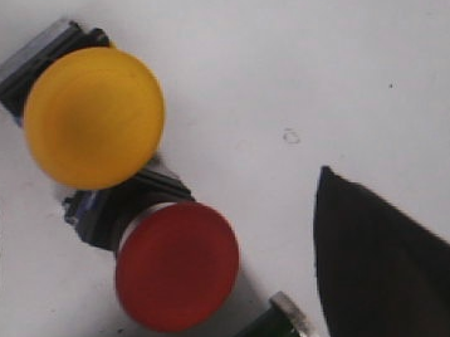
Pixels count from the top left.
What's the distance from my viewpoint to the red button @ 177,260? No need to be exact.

18 centimetres.

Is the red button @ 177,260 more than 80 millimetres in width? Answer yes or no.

No.

